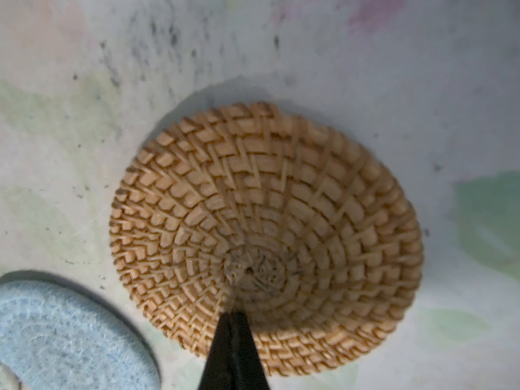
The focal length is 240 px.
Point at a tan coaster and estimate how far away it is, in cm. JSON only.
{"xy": [262, 216], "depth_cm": 7.5}
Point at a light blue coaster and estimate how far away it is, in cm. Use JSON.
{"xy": [66, 345], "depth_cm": 12.9}
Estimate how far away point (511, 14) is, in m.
0.052
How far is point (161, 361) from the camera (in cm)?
12.5
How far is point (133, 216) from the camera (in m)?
0.083
